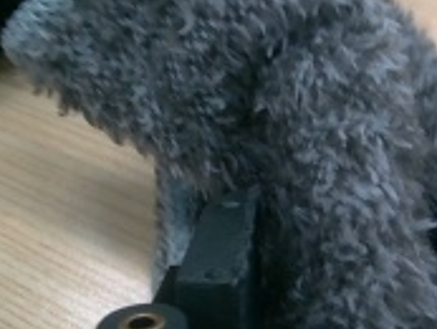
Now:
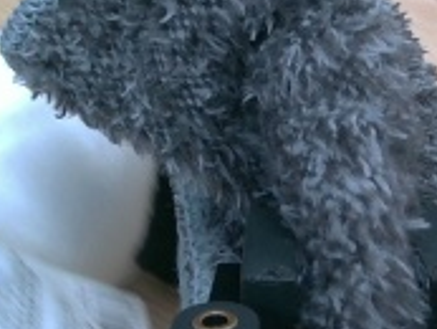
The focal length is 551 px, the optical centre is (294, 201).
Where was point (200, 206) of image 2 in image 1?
moved
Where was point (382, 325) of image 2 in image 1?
moved
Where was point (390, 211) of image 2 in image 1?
moved
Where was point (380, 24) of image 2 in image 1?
moved
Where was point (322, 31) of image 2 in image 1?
moved
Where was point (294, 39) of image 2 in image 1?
moved
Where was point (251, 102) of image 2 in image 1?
moved
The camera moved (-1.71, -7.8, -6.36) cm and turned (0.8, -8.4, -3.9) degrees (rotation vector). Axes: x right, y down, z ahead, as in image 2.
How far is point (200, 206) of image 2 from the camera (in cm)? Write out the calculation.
Match in image 1: it moved, so can't triangulate
Estimated depth ≈ 10.6 cm
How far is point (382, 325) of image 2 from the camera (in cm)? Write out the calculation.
Match in image 1: it moved, so can't triangulate
Estimated depth ≈ 7.5 cm
